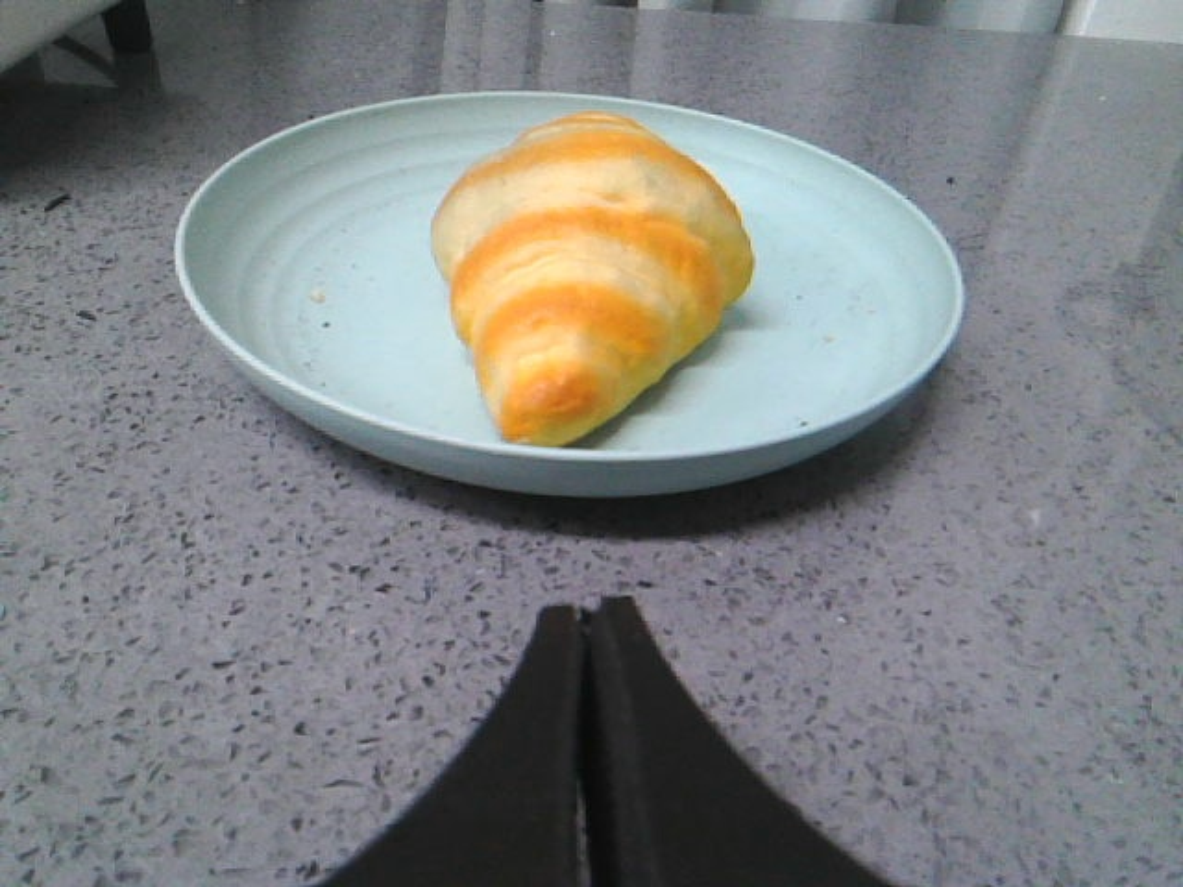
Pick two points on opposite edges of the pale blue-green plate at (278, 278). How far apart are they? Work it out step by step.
Physical size ≈ 18.5 cm
Edge pixels: (176, 270), (962, 319)
Size in pixels = sqrt((962 - 176)^2 + (319 - 270)^2) = 788 px
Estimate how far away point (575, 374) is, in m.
0.195
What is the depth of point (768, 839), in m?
0.066
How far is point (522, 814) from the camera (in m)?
0.070
